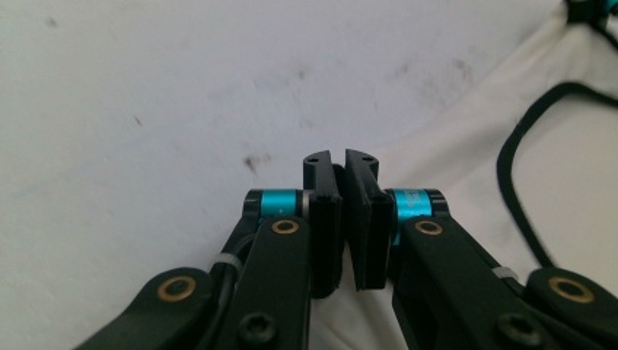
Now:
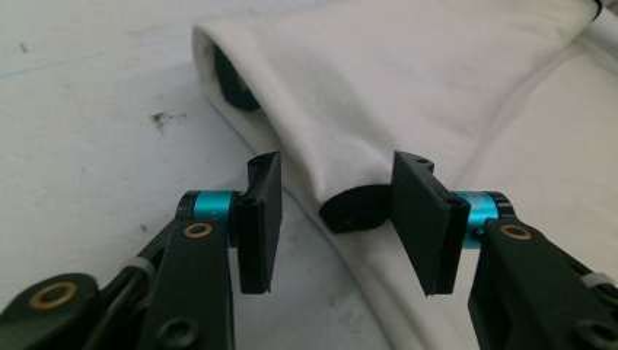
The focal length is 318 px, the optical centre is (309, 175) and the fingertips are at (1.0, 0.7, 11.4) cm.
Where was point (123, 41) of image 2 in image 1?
[206, 103]
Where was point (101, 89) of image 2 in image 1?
[200, 144]
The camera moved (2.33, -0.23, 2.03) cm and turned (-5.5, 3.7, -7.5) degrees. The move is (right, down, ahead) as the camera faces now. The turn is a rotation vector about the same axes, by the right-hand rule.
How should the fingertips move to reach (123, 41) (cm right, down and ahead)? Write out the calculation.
In image 1: (206, 103)
Lens distortion: small
Corrected for the turn = (206, 103) rotated by (5.5, -3.7, 7.5) degrees = (192, 53)
Shift in x = 192 - 123 = 69 px
Pixels from centre = 192 - 309 = -117 px
Depth = (focal length · move right - pixels from centre · move ahead) / shift = (318 · 2.33 - (-117) · 2.03) / 69 = (740.94 - (-237.51)) / 69 = 978.45 / 69 = 14.2 cm
Right of the camera = (x - centre x) · depth / focal length = (123 - 309) · 14.2 / 318 = -8.3 cm
Down from the camera = (y - centre y) · depth / focal length = (41 - 175) · 14.2 / 318 = -6.0 cm
From the fingertips = (right, down, depth) - fingertips = (-8.3, -6.0, 14.2) - (1.0, 0.7, 11.4) = (-9.3, -6.7, 2.8) cm
Would closing now pinch that exact spot? no
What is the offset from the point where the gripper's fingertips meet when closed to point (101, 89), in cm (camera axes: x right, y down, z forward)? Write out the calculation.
In image 1: (200, 144)
Lens distortion: small
Corrected for the turn = (200, 144) rotated by (5.5, -3.7, 7.5) degrees = (182, 96)
Shift in x = 182 - 101 = 81 px
Pixels from centre = 182 - 309 = -127 px
Depth = (focal length · move right - pixels from centre · move ahead) / shift = (318 · 2.33 - (-127) · 2.03) / 81 = (740.94 - (-257.81)) / 81 = 998.75 / 81 = 12.3 cm
Right of the camera = (x - centre x) · depth / focal length = (101 - 309) · 12.3 / 318 = -8.0 cm
Down from the camera = (y - centre y) · depth / focal length = (89 - 175) · 12.3 / 318 = -3.3 cm
From the fingertips = (right, down, depth) - fingertips = (-8.0, -3.3, 12.3) - (1.0, 0.7, 11.4) = (-9.0, -4.0, 0.9) cm
Would closing now pinch that exact spot? no
